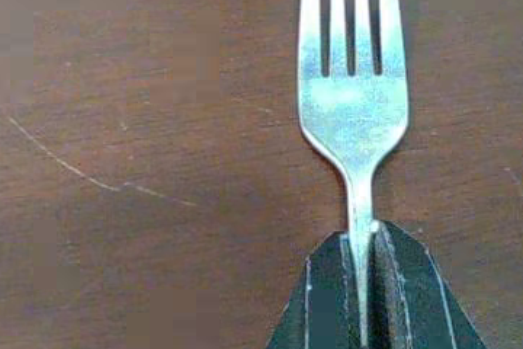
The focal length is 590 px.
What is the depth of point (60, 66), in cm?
13.4
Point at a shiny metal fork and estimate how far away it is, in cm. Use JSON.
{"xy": [352, 114], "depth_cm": 11.1}
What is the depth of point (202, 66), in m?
0.131
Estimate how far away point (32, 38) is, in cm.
13.8
